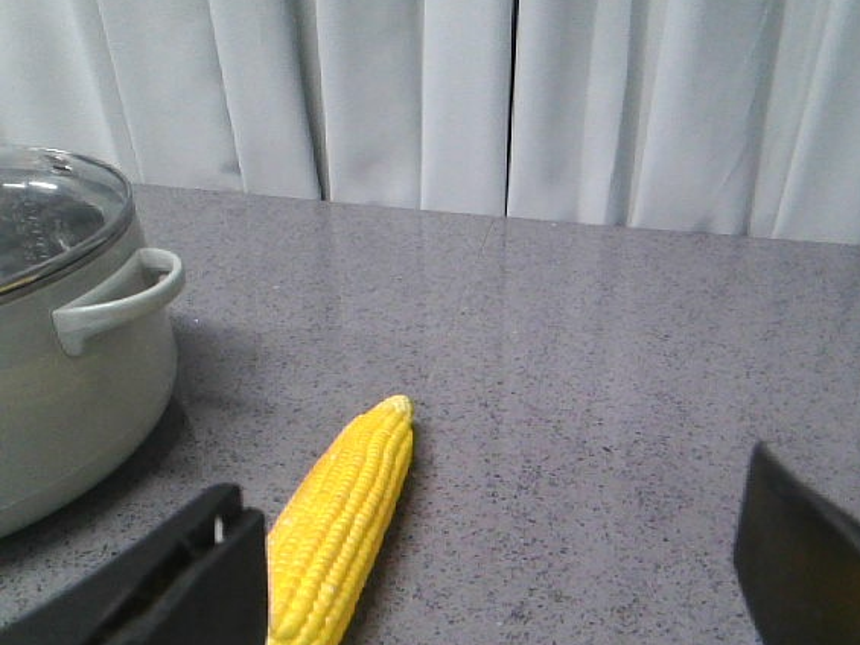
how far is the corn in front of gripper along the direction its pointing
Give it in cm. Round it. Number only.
18
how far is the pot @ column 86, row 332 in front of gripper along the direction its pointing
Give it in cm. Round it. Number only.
23
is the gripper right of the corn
Yes
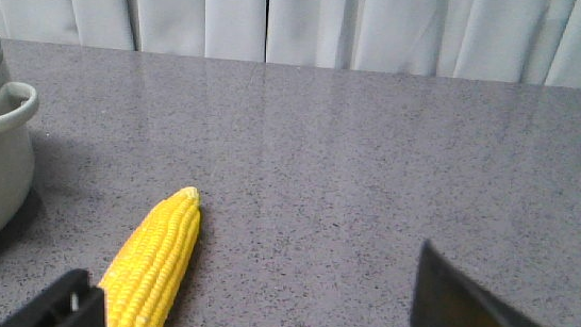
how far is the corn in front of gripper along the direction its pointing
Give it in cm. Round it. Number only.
19
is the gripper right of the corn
Yes
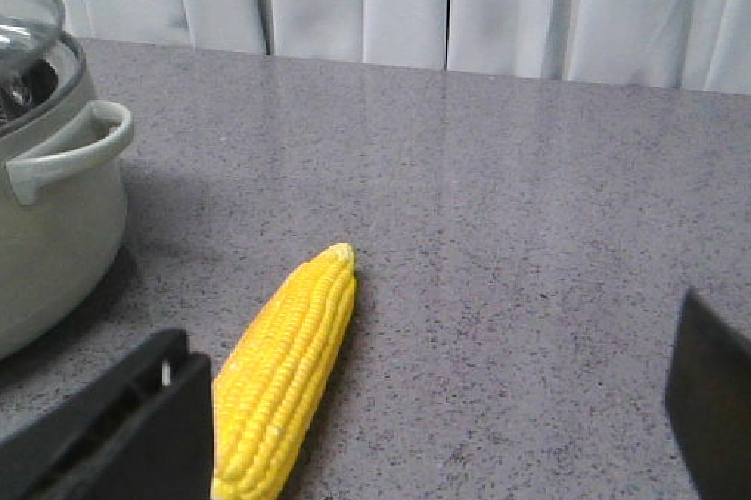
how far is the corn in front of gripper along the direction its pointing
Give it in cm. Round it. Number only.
18
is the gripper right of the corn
Yes
